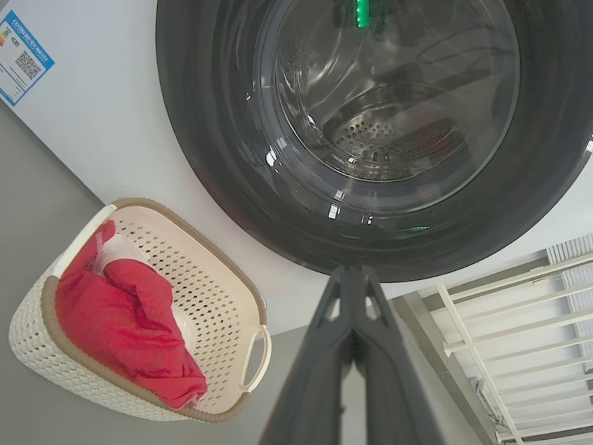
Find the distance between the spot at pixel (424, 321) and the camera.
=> 177 centimeters, roughly.
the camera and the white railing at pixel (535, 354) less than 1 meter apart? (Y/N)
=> N
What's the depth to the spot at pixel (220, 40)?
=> Somewhere near 43 centimeters.
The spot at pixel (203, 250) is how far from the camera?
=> Around 55 centimeters.
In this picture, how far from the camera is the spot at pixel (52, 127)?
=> It's roughly 55 centimeters from the lens.
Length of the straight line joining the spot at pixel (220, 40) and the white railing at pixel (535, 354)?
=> Straight line: 222 centimeters.
